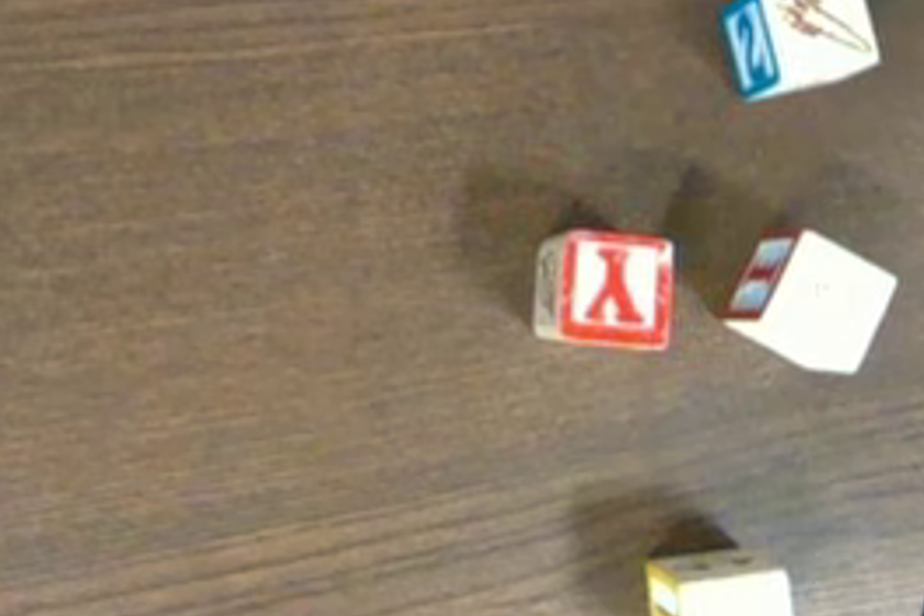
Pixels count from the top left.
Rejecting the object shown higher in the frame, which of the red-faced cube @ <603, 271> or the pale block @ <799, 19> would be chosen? The red-faced cube
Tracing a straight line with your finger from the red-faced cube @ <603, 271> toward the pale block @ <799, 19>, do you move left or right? Right
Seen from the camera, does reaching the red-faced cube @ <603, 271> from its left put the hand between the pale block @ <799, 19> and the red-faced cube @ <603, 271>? No
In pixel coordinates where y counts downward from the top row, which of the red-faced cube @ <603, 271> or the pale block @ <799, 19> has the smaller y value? The pale block
